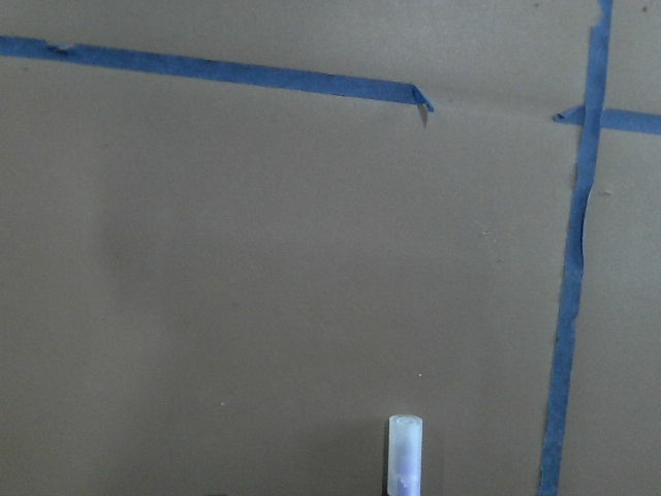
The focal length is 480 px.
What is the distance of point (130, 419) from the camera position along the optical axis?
0.232 m

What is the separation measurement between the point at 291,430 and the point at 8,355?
143mm

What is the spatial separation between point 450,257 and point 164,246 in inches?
5.53

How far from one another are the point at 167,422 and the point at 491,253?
0.586ft

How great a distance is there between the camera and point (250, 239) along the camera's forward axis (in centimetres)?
23.4

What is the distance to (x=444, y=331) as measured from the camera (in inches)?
9.26

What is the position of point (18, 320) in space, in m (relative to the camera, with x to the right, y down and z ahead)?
(-0.153, 0.036, 0.232)

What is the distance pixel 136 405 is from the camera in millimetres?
232

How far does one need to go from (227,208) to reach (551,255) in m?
0.161

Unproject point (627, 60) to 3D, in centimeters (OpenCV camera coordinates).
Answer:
(14.8, -9.3, 23.8)

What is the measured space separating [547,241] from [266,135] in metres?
0.148

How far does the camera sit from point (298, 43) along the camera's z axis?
0.236 metres

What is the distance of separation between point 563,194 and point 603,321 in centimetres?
6.6

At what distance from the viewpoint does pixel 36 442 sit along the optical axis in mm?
231

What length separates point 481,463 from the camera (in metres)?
0.234

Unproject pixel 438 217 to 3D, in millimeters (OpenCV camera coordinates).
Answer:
(53, -14, 236)

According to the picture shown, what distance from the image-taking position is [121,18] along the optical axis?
0.768ft

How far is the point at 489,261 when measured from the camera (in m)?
0.236
